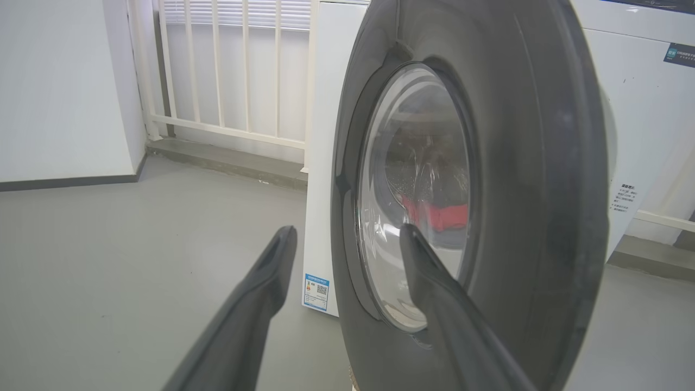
Prompt: What's the camera depth reading for the white railing @ column 247, row 82, in inches?
Response: 50.1 in

Prompt: Please report how much more distance separates the camera from the spot at pixel column 187, row 13 than from the spot at pixel column 157, row 257. [inches]
Response: 13.2 in

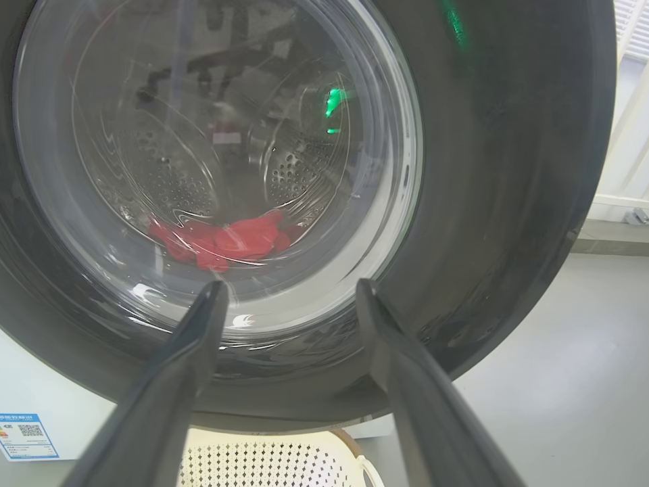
Prompt: What's the camera depth reading for the clothes @ column 236, row 237, in inches?
Response: 15.2 in

Prompt: Please report how much more distance separates the camera from the spot at pixel column 108, row 354 than from the spot at pixel column 451, row 43. [inches]
Response: 2.6 in

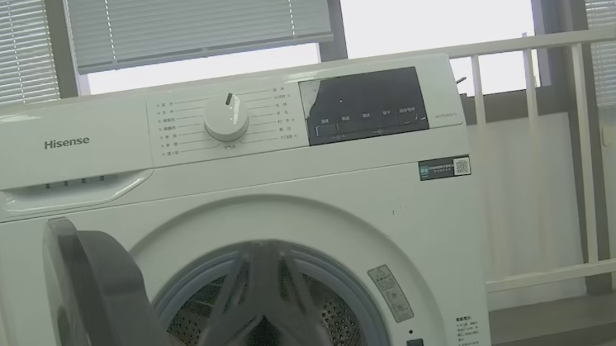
Prompt: What's the camera depth reading for the spot at pixel column 599, row 116, in inches?
Response: 60.5 in

Prompt: Please report how much more distance separates the camera from the spot at pixel column 554, row 53 than from the spot at pixel column 44, row 77. [inches]
Response: 11.6 in

